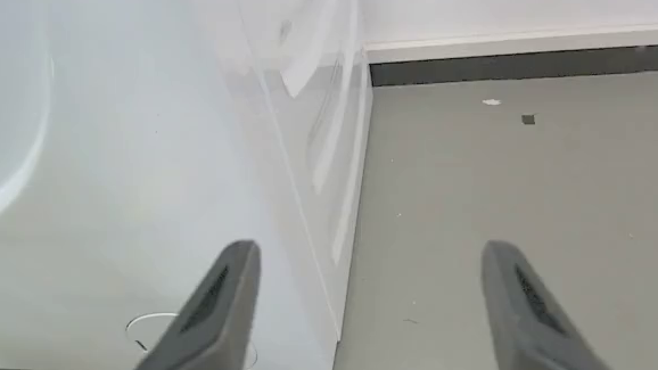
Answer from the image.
[request] what depth is pixel 558,218 at
[reply] 0.634 m
[request] what depth is pixel 281,331 at
[reply] 0.446 m
[request] what depth is pixel 271,189 at
[reply] 0.352 m
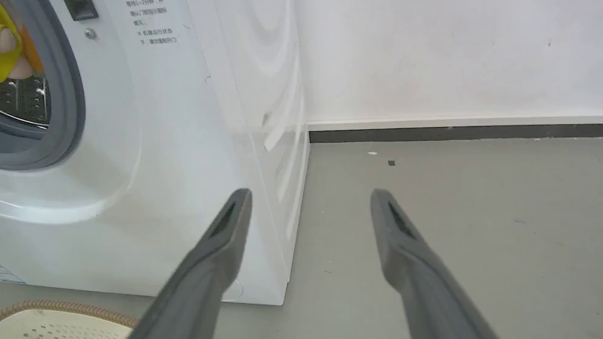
[request] what depth is pixel 235,55 at
[reply] 0.297 m
[request] what depth is pixel 111,218 at
[reply] 0.381 m
[request] what depth is pixel 563,170 at
[reply] 0.687 m
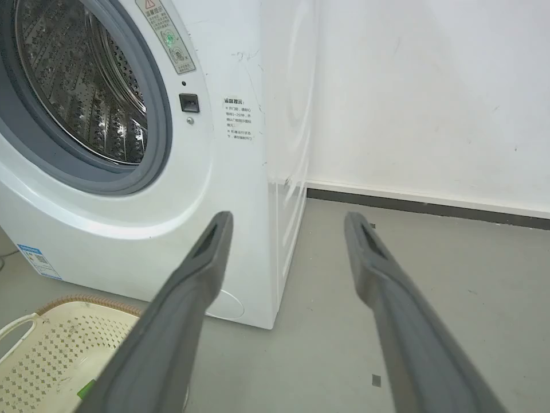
[request] what depth is pixel 226,38 at
[reply] 0.268 m
[request] what depth is pixel 176,280 at
[reply] 0.079 m
[request] what depth is pixel 293,313 at
[reply] 0.645 m
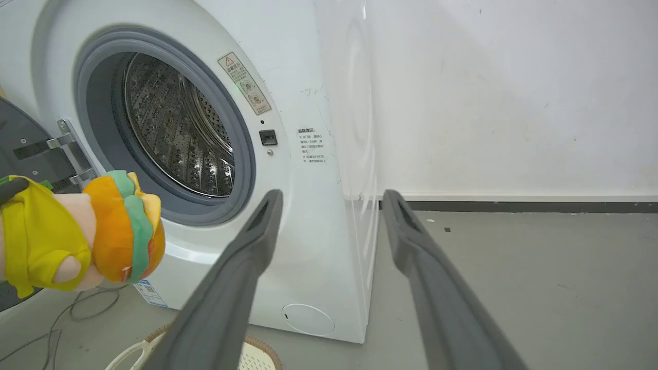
[request] what depth is pixel 429,136 at
[reply] 0.775 m
[request] what depth is pixel 513,34 at
[reply] 0.602 m
[request] what depth is pixel 167,259 at
[reply] 0.538 m
